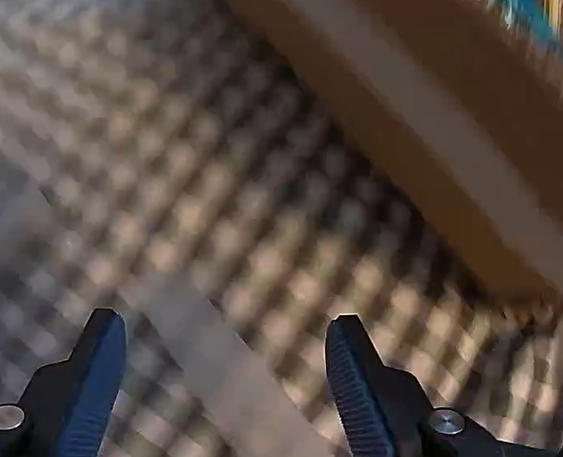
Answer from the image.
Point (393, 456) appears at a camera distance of 7.5 centimetres.
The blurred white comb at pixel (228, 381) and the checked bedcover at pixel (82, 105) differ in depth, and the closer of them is the blurred white comb.
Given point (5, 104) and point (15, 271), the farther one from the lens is point (5, 104).
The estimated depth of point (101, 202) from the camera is 21.2 centimetres.
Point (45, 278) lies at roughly 18.8 centimetres from the camera.
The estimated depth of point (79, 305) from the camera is 18.8 centimetres.
